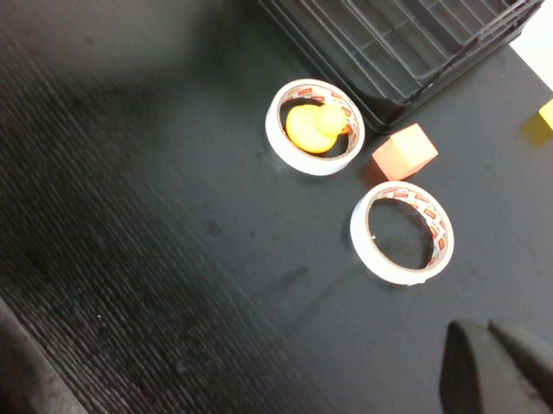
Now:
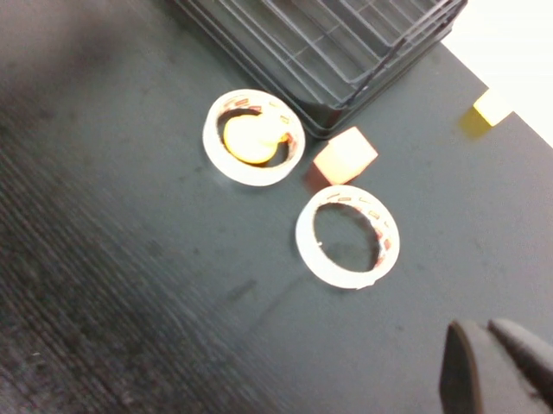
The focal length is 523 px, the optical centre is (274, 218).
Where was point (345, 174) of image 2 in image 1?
[402, 171]
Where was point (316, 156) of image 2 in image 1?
[375, 150]
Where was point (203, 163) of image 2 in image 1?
[264, 149]
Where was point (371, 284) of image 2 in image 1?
[423, 282]
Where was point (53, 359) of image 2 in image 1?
[113, 323]
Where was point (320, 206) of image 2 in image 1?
[375, 200]
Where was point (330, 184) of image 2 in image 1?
[387, 179]
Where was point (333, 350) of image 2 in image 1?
[379, 343]
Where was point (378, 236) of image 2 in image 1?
[433, 235]
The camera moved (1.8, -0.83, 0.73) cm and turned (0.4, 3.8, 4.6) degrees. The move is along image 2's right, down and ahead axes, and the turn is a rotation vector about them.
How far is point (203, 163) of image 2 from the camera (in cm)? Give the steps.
Same point in image 1: (264, 149)
Lens distortion: small
Without the rotation = (264, 149) rotated by (-0.4, -3.8, -4.6) degrees = (224, 155)
Parallax in x = 224 - 203 = 21 px
Pixels from centre = 224 - 274 = -50 px
Depth = (focal length * move right - pixels from centre * move ahead) / parallax = (523 * 1.8 - (-50) * 0.73) / 21 = (941.4 - (-36.5)) / 21 = 977.9 / 21 = 46.6 cm
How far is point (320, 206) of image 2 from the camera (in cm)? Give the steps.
Same point in image 1: (375, 200)
Lens distortion: small
Without the rotation = (375, 200) rotated by (-0.4, -3.8, -4.6) degrees = (338, 197)
Parallax in x = 338 - 320 = 18 px
Pixels from centre = 338 - 274 = 64 px
Depth = (focal length * move right - pixels from centre * move ahead) / parallax = (523 * 1.8 - 64 * 0.73) / 18 = (941.4 - 46.72) / 18 = 894.68 / 18 = 49.7 cm
